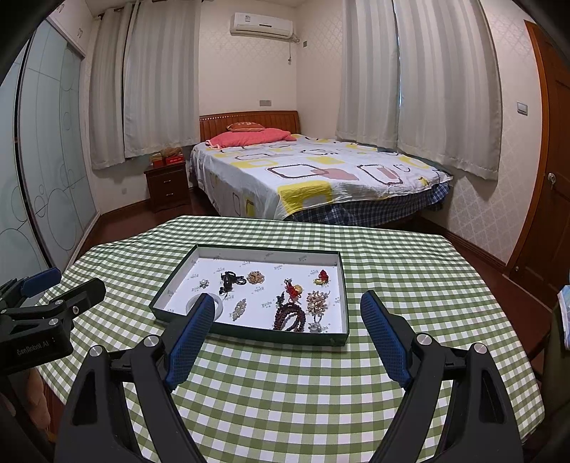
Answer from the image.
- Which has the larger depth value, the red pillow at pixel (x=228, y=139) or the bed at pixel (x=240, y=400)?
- the red pillow
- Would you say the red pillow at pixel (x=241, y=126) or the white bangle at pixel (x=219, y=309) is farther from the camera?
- the red pillow
